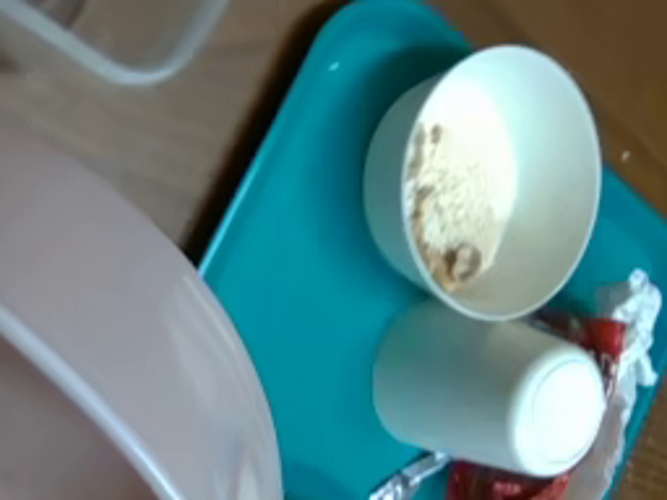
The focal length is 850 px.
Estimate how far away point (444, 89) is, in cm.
38.5
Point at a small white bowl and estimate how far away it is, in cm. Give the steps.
Pixel: (511, 92)
Edge pixels: (380, 251), (596, 129)
Size in the image = √((596 − 380)² + (251 − 129)²) = 248 px
Physical size ≈ 11.9 cm
Distance = focal length × physical size / size in the image = 850 × 11.9 / 248 = 40.8 cm
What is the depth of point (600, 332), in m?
0.394
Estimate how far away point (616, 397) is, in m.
0.397
